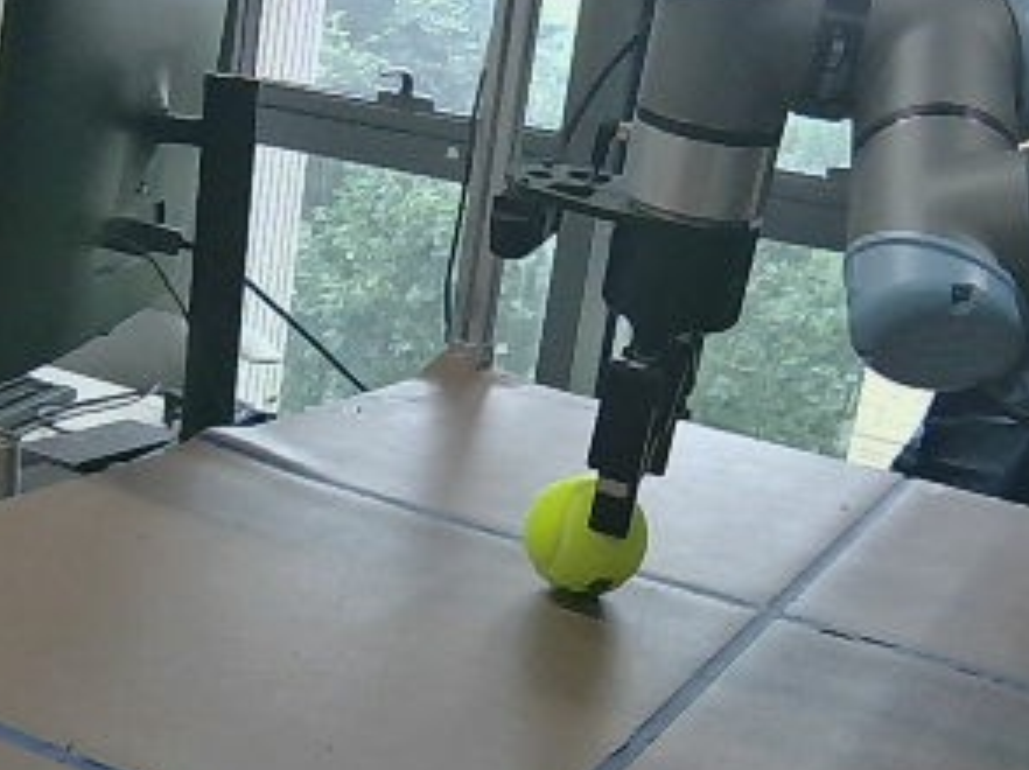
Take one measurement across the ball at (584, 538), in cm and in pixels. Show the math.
True span ≈ 6.5 cm
Opposite edges: (537, 504), (633, 574)
Apparent span = √((633 − 537)² + (574 − 504)²) = 119 px
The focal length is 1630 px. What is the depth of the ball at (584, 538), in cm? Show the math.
Distance from the camera = focal length × true span / apparent span = 1630 × 6.5 / 119 = 89.0 cm
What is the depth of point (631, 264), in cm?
78.4
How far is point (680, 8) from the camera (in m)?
0.749
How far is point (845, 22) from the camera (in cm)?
75.7
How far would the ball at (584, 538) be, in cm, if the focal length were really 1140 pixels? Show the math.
Distance from the camera = focal length × true span / apparent span = 1140 × 6.5 / 119 = 62.3 cm
